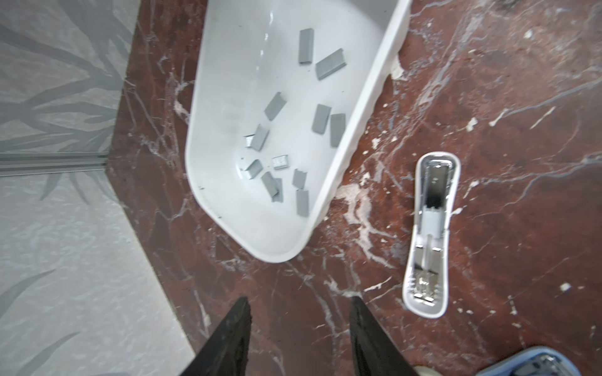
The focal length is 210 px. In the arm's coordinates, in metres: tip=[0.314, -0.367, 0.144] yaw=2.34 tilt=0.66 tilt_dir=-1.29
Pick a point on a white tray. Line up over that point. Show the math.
White tray: at (249, 67)
Going straight down, the gripper lands at: (375, 223)
Offset right in the picture: about -0.139 m
Offset up in the picture: about 0.148 m
Picture right, in the arm's axes = (cos(yaw), sin(yaw)) = (cos(2.34), sin(2.34)) = (-0.696, 0.718)
Picture up, in the arm's axes = (-sin(yaw), cos(yaw)) = (-0.718, -0.696)
Move = offset right * picture right + offset up * picture up = -0.139 * (-0.696, 0.718) + 0.148 * (-0.718, -0.696) = (-0.010, -0.203) m
Target = tip + move = (0.314, -0.367) + (-0.010, -0.203) = (0.304, -0.570) m
Length of the move = sqrt((-0.010)^2 + (-0.203)^2) = 0.203 m
Lined up before moving (within 0.02 m)? 0.203 >= 0.02, so no
